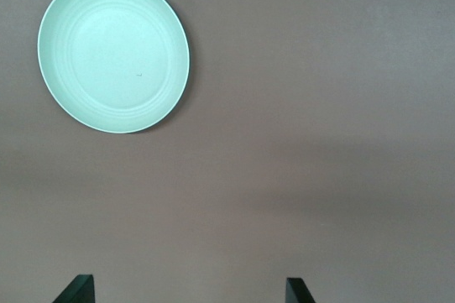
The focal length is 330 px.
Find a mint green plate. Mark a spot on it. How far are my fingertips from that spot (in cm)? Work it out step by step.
Where the fingertips would meet: pixel (193, 283), depth ≈ 16.4 cm
Mint green plate: pixel (114, 54), depth ≈ 50.2 cm
Ahead = object depth - fingertip depth = 50.2 - 16.4 = 33.8 cm
Right of the fingertips ≈ -14.4 cm
Down from the fingertips ≈ -23.0 cm
Straight-line distance = √(ahead² + right² + down²) = √(33.8² + (-14.4)² + (-23.0)²) = 43.3 cm
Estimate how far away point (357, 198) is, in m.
0.578
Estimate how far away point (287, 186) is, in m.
0.572
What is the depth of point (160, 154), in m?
0.554
